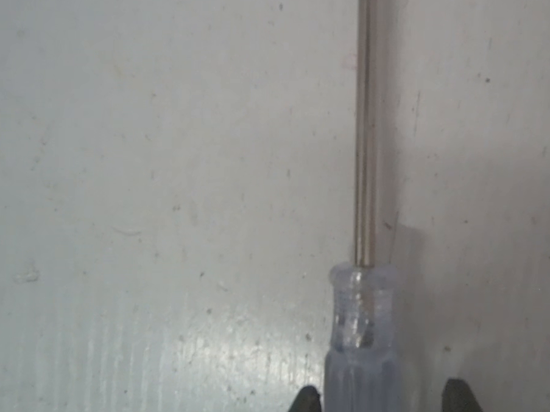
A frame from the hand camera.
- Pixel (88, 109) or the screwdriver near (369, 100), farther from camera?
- pixel (88, 109)
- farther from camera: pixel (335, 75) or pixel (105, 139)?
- pixel (105, 139)
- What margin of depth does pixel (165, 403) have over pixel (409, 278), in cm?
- 3 cm
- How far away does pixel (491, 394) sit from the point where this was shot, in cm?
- 9 cm
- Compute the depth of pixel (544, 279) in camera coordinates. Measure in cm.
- 8 cm
